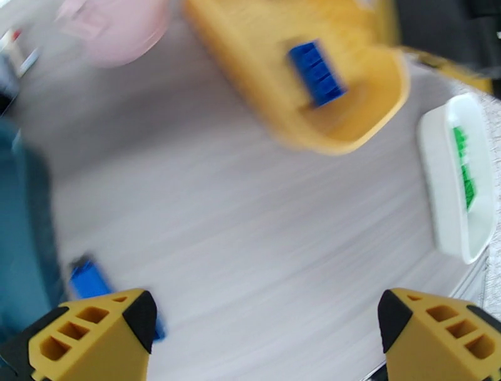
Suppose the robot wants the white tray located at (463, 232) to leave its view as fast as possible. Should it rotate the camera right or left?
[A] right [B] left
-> [B] left
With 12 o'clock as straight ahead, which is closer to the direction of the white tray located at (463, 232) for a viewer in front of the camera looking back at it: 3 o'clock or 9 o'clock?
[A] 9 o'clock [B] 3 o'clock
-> [A] 9 o'clock
